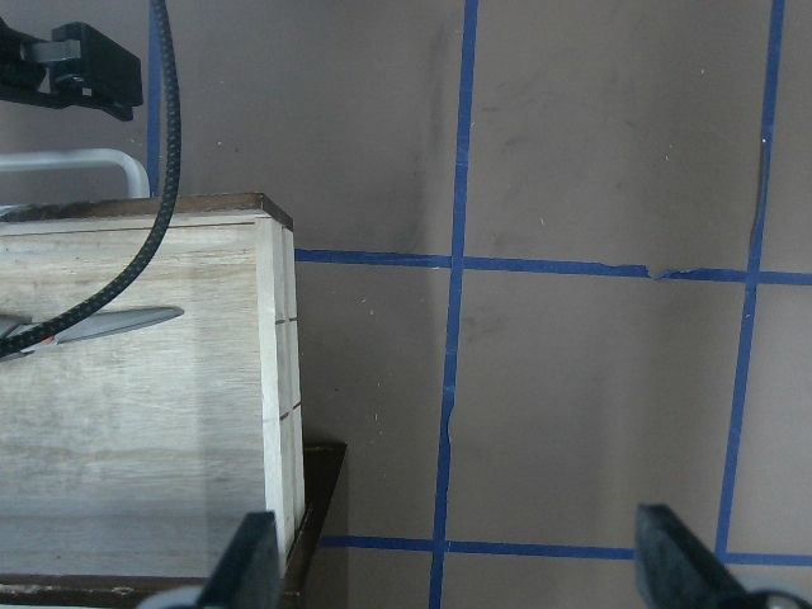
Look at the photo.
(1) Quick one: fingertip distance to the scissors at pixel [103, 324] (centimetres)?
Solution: 28.2 centimetres
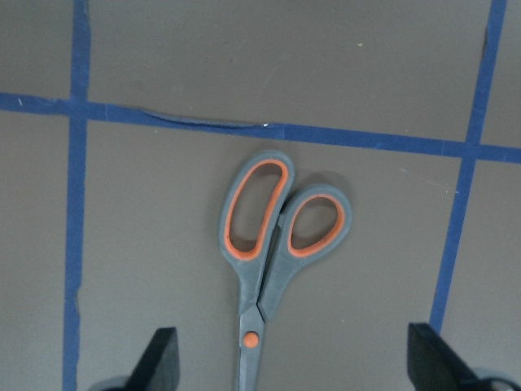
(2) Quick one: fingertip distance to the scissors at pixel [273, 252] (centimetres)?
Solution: 7.5 centimetres
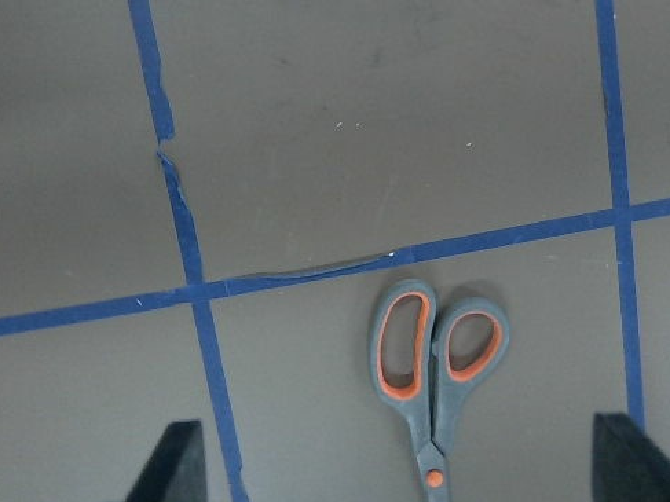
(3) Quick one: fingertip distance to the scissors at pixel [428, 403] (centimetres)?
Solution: 21.2 centimetres
